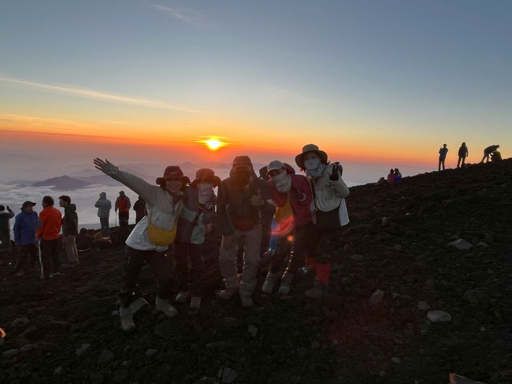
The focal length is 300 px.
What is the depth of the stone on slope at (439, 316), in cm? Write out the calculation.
Edge pixels: (426, 316), (451, 316)
True size ≈ 33.2 cm
Size in pixels = 451 − 426 = 25 px
Distance from the camera = focal length × true size / size in pixels = 300 × 33.2 / 25 = 398.4 cm
